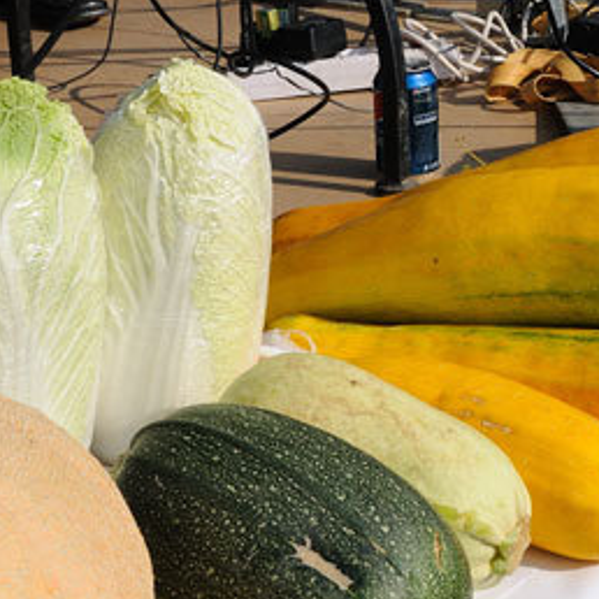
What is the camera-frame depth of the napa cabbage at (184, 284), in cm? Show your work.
Opposite edges: (181, 59), (181, 408)
Physical span across the view ≈ 34.1 cm
Span in pixels = 408 − 59 = 349 px
Focal length ≈ 1310 px
Distance from the camera = focal length × physical span / span in pixels = 1310 × 34.1 / 349 = 128.0 cm
